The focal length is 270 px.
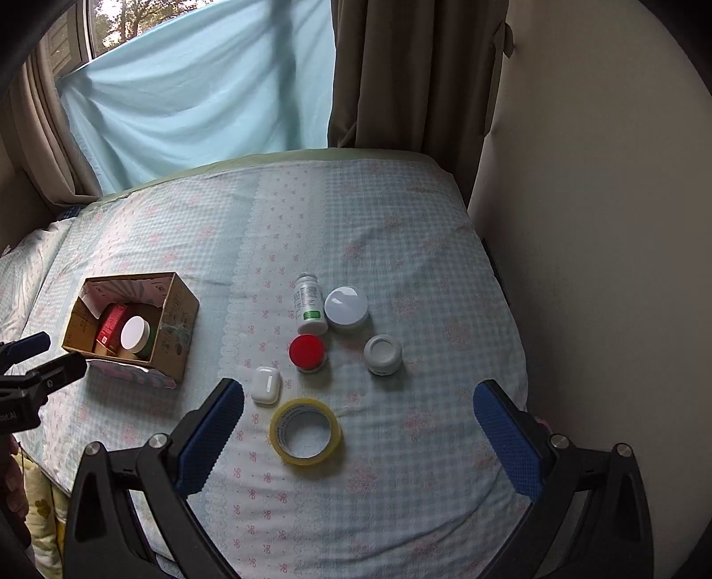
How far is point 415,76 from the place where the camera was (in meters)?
0.537

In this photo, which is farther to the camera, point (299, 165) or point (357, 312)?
point (299, 165)

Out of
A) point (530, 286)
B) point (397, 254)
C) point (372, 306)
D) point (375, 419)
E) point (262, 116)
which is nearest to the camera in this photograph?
point (375, 419)

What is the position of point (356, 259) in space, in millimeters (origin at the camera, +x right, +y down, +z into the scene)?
(0, -85, 509)

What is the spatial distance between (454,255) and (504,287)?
27.8 cm

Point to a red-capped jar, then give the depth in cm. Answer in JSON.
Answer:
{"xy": [306, 351], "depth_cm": 38.6}

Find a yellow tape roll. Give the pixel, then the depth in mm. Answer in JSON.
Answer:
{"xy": [306, 432], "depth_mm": 357}

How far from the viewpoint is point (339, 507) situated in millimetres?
294

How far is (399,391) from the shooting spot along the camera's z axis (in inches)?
15.17

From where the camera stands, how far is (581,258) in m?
0.385

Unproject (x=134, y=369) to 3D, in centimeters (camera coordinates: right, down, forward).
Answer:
(-35.3, 10.2, 32.0)

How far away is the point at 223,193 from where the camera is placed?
630mm

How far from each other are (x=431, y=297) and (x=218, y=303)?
39.1 cm

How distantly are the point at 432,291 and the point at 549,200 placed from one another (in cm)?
35.5

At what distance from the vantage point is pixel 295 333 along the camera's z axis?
438 mm

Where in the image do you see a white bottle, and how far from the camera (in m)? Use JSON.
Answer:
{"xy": [307, 307], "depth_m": 0.413}

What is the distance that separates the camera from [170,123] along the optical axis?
0.709 metres

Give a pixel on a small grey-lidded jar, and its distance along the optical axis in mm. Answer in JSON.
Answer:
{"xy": [382, 353], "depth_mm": 375}

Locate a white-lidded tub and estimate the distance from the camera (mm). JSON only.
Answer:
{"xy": [346, 307], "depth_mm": 418}

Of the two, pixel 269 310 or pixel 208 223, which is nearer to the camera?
pixel 269 310

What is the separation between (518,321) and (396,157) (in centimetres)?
56.0

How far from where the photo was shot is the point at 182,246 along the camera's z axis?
0.539 m

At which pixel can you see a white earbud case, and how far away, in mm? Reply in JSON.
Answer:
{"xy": [266, 385], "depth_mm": 381}
